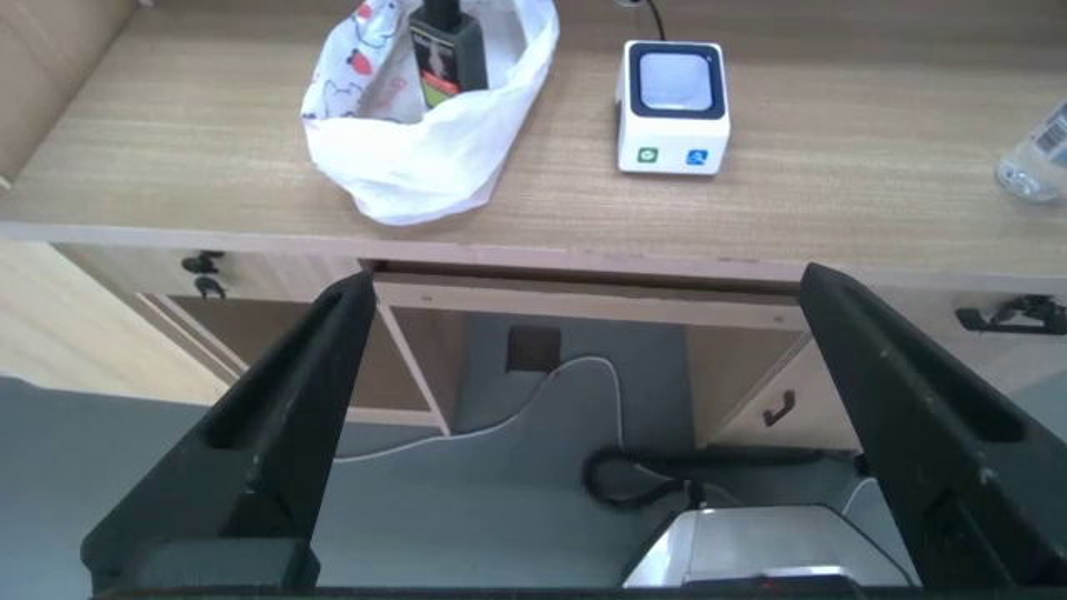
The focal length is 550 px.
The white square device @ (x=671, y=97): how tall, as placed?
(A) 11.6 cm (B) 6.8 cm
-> B
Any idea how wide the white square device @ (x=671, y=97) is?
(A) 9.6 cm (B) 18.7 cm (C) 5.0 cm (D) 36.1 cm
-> A
